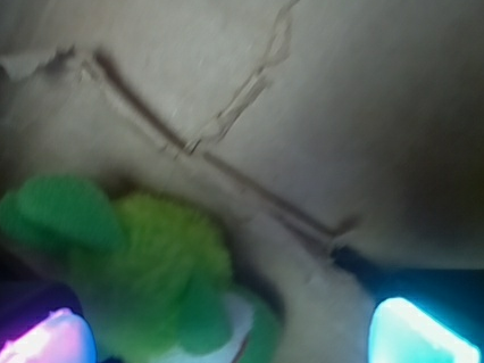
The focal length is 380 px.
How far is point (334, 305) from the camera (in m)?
0.102
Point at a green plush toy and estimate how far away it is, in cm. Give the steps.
Location: (141, 255)
Edge pixels: (92, 326), (215, 225)
Apparent size = sqrt((215 - 92)**2 + (326 - 225)**2) = 159 px
Real size ~ 3.6 cm
Distance from the camera = focal length * real size / apparent size = 380 * 3.6 / 159 = 8.6 cm
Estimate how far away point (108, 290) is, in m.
0.080
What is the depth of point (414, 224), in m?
0.098
